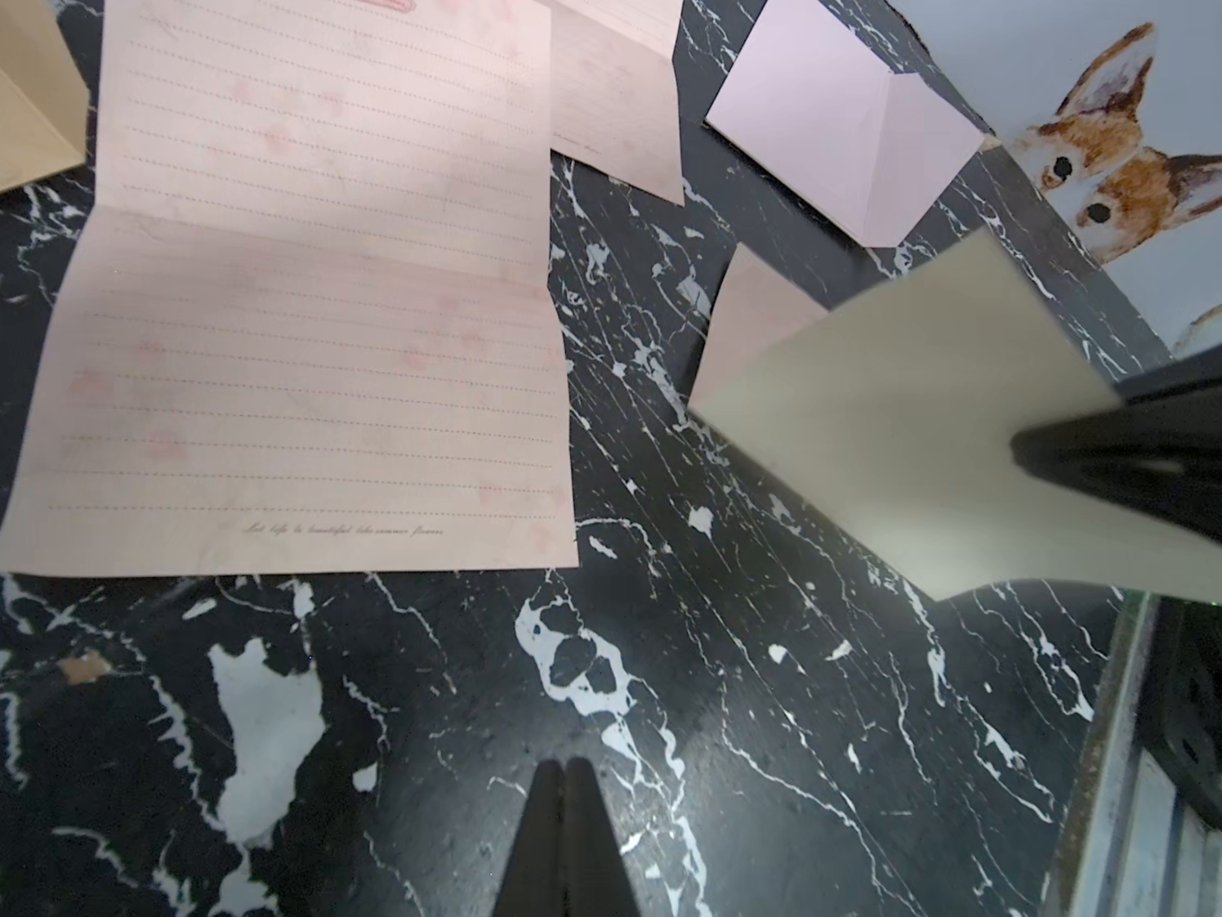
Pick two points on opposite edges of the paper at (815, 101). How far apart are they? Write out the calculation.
True size ≈ 14.6 cm
Endpoints: (744, 45), (936, 198)
Apparent size = sqrt((936 - 744)^2 + (198 - 45)^2) = 246 px
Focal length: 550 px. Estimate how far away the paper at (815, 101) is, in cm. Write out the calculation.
Distance = focal length * true size / apparent size = 550 * 14.6 / 246 = 32.6 cm
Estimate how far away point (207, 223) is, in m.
0.164
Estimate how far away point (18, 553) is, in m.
0.122
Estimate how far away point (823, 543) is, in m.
0.221
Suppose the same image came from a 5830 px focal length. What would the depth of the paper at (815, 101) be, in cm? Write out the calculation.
Distance = focal length * true size / apparent size = 5830 * 14.6 / 246 = 346.0 cm
